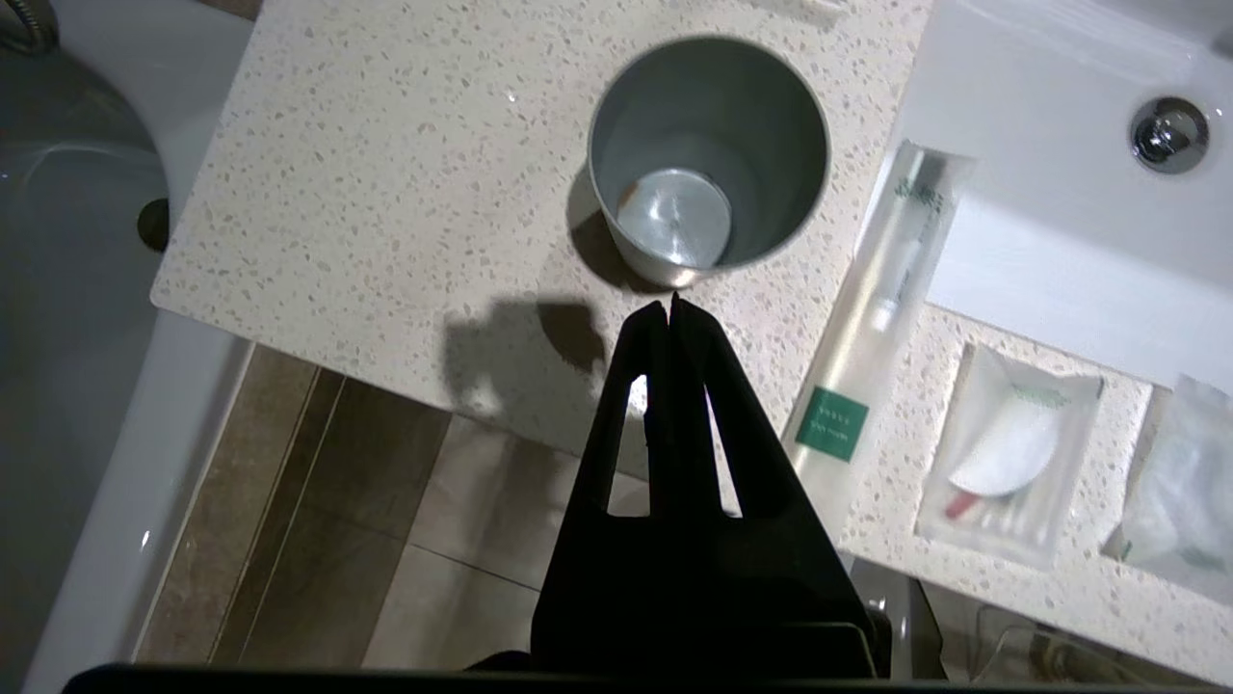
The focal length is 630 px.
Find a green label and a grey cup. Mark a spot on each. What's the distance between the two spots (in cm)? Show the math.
Green label: at (832, 424), depth ≈ 29.5 cm
Grey cup: at (708, 160), depth ≈ 28.9 cm
Difference across the image ≈ 13.6 cm
Depth difference = 29.5 - 28.9 = 0.6 cm
Total distance = √(difference across the image² + depth difference²) = √(13.6² + 0.6²) = 13.6 cm
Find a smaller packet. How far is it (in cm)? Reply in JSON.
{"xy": [1180, 493], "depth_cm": 29.9}
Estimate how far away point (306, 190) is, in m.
0.304
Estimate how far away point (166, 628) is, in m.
0.556
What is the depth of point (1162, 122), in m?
0.456
